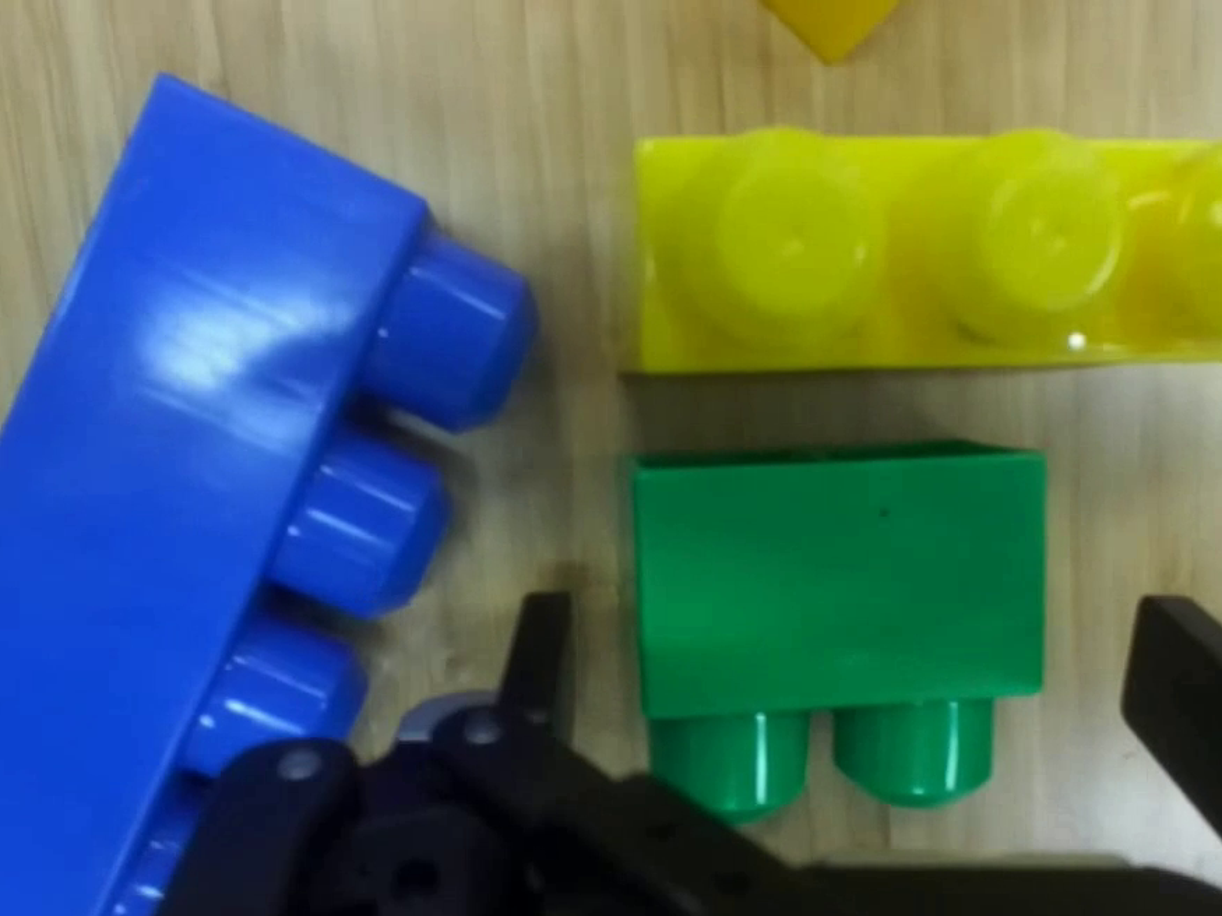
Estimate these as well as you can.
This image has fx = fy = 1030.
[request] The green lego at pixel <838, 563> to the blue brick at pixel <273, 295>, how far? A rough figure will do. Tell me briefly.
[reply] roughly 3 inches
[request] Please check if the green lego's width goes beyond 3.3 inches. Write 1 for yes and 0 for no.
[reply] 0
